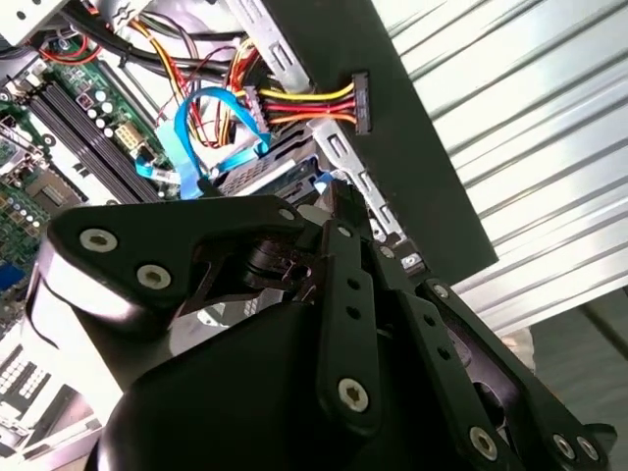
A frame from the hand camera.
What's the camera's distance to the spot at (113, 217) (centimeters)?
Around 8.0 centimeters.
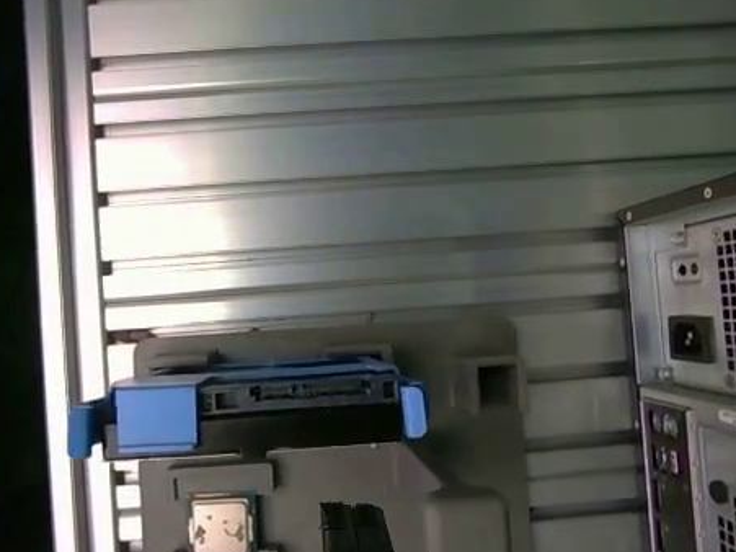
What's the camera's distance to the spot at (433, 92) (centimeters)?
Around 38.7 centimeters.
